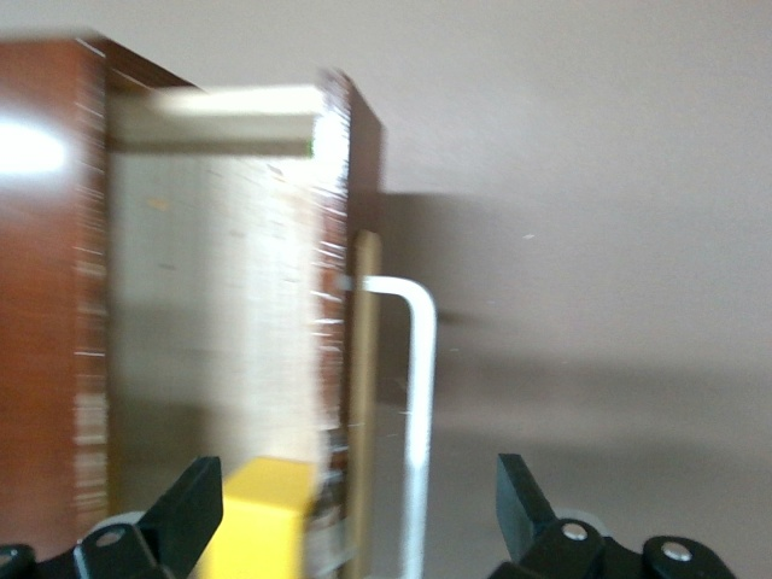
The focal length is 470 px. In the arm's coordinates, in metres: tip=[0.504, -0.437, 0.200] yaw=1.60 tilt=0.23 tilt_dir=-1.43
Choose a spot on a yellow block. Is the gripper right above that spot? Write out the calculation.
Yellow block: at (256, 543)
Going straight down, the gripper lands at: (435, 345)
Error right in the picture ≈ -0.057 m
Error up in the picture ≈ -0.051 m
Picture right, in the arm's axes = (cos(yaw), sin(yaw)) = (cos(1.60), sin(1.60)) = (-0.029, 1.000)
Picture up, in the arm's axes = (-sin(yaw), cos(yaw)) = (-1.000, -0.029)
Move = error right × picture right + error up × picture up = -0.057 × (-0.029, 1.000) + (-0.051) × (-1.000, -0.029) = (0.053, -0.056) m
New position = tip + move = (0.504, -0.437) + (0.053, -0.056) = (0.557, -0.493) m
Distance to move = √(0.053² + (-0.056)²) = 0.077 m
Lined up (within 0.02 m)? 0.077 ≥ 0.02, so no
